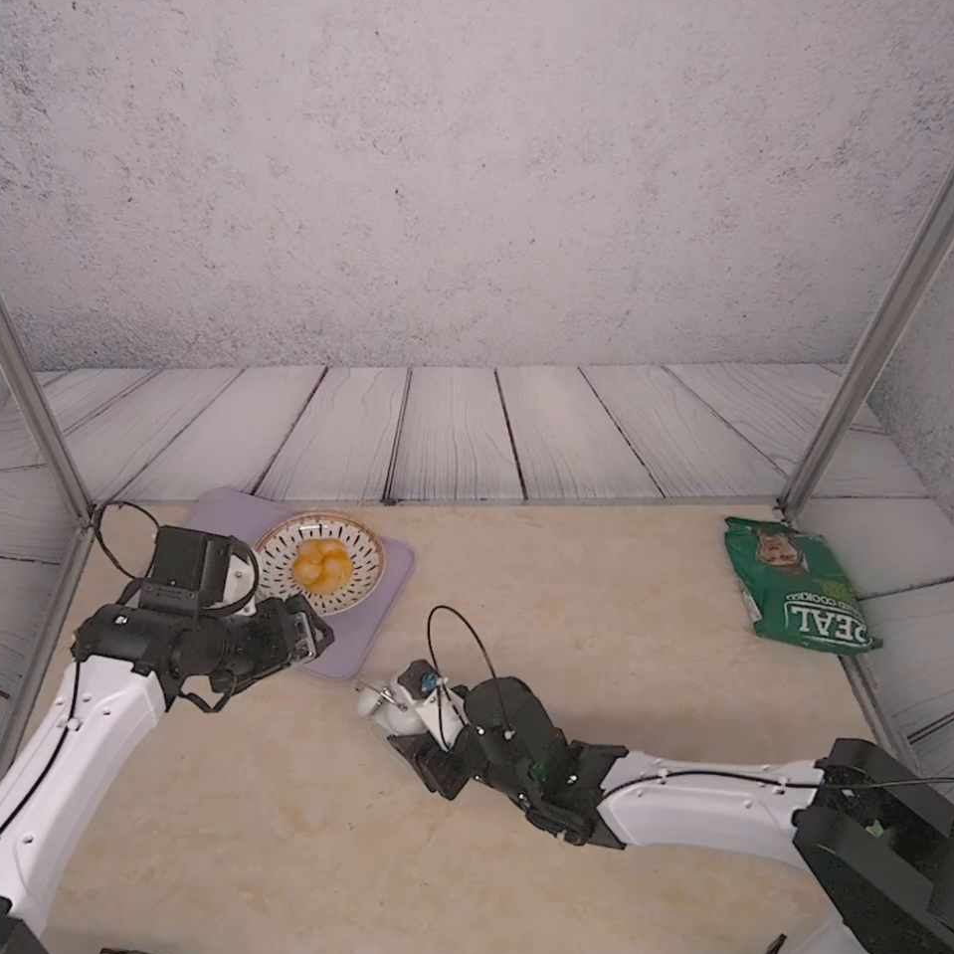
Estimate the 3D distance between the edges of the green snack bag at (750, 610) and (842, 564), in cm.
18.6
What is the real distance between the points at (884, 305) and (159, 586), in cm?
98.7
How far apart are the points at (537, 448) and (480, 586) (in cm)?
24.4
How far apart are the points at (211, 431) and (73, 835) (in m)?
0.790
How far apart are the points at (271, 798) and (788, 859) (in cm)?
59.0
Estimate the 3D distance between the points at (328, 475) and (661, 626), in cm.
56.5
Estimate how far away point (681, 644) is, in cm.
106.5
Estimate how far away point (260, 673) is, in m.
0.711
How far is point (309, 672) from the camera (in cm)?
100.3
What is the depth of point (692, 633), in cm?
106.8
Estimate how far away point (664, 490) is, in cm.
126.0
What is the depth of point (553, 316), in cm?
101.7
